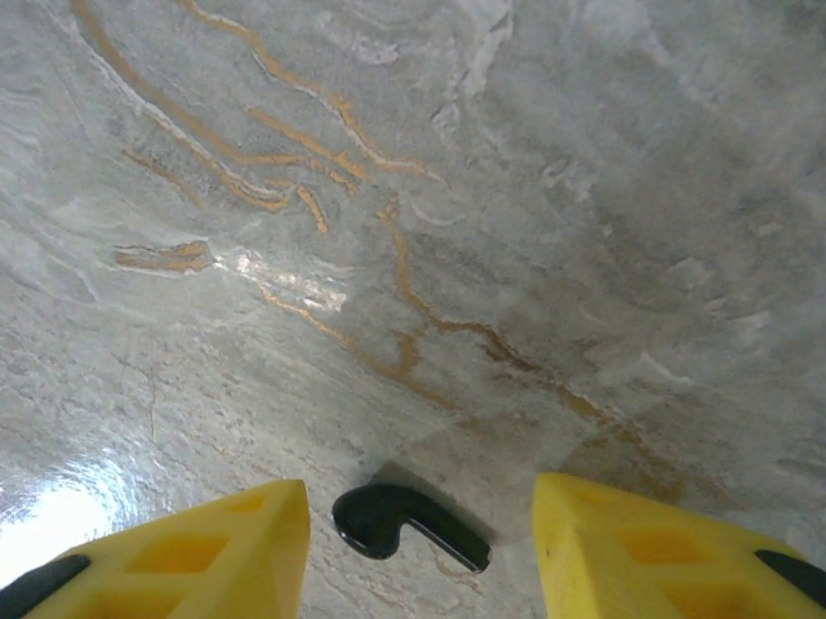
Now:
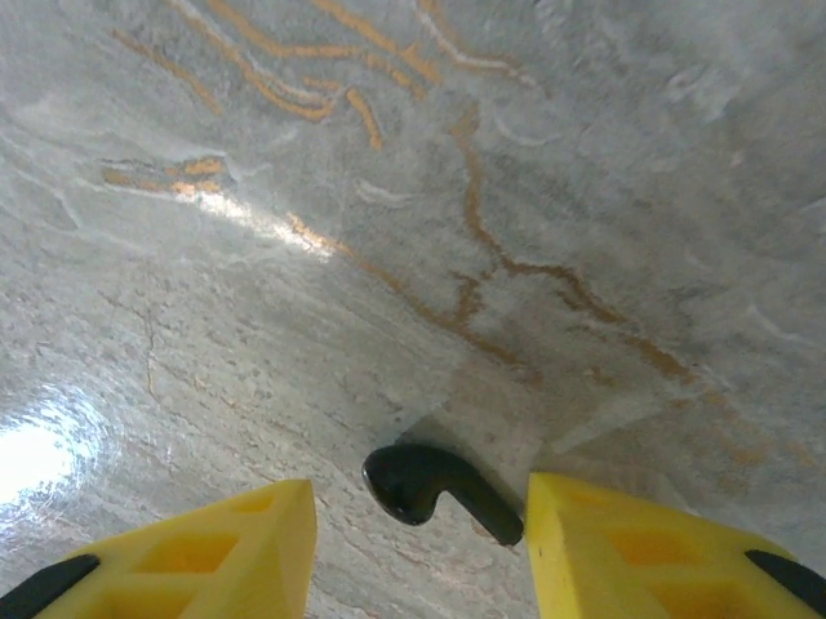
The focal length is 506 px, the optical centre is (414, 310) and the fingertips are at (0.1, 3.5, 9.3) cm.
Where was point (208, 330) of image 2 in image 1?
[199, 385]
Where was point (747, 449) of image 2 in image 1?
[668, 485]
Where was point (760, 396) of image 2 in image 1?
[669, 434]
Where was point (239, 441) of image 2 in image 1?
[229, 485]
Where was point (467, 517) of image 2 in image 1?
[431, 556]
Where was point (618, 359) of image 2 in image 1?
[540, 403]
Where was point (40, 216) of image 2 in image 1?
[67, 292]
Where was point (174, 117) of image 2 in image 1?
[168, 212]
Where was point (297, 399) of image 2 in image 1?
[275, 445]
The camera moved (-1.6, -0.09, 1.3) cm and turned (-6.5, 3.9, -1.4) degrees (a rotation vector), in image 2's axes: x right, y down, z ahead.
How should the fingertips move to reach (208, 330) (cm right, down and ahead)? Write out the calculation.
In image 1: (199, 385)
Lens distortion: small
Without the rotation = (199, 385) rotated by (6.5, -3.9, 1.4) degrees = (158, 323)
Parallax in x = 158 − 208 = -50 px
Pixels from centre = 158 − 414 = -256 px
Depth = (focal length × move right − pixels from centre × move ahead) / parallax = (506 × (-1.6) − (-256) × 1.3) / (-50) = (-809.6 − (-332.8)) / (-50) = -476.8 / (-50) = 9.5 cm
Right of the camera = (x − centre x) × depth / focal length = (208 − 414) × 9.5 / 506 = -3.9 cm
Down from the camera = (y − centre y) × depth / focal length = (330 − 310) × 9.5 / 506 = 0.4 cm
From the fingertips = (right, down, depth) − fingertips = (-3.9, 0.4, 9.5) − (0.1, 3.5, 9.3) = (-4.0, -3.1, 0.2) cm
Between the fingers? no
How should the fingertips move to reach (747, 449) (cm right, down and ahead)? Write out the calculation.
In image 1: (668, 485)
Lens distortion: small
Without the rotation = (668, 485) rotated by (6.5, -3.9, 1.4) degrees = (616, 424)
Parallax in x = 616 − 747 = -131 px
Pixels from centre = 616 − 414 = 202 px
Depth = (focal length × move right − pixels from centre × move ahead) / parallax = (506 × (-1.6) − 202 × 1.3) / (-131) = (-809.6 − 262.6) / (-131) = -1072.2 / (-131) = 8.2 cm
Right of the camera = (x − centre x) × depth / focal length = (747 − 414) × 8.2 / 506 = 5.4 cm
Down from the camera = (y − centre y) × depth / focal length = (449 − 310) × 8.2 / 506 = 2.3 cm
From the fingertips = (right, down, depth) − fingertips = (5.4, 2.3, 8.2) − (0.1, 3.5, 9.3) = (5.3, -1.2, -1.1) cm
Between the fingers? no
